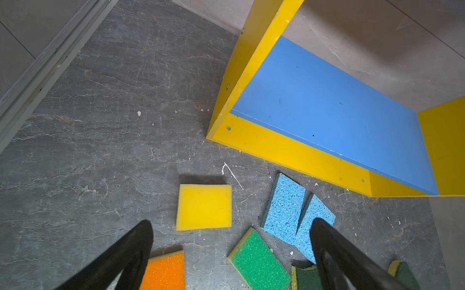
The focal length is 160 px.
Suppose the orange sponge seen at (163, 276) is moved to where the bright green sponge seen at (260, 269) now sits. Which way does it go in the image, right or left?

right

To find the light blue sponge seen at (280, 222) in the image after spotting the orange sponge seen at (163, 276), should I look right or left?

right

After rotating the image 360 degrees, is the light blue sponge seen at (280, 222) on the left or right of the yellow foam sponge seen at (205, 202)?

right

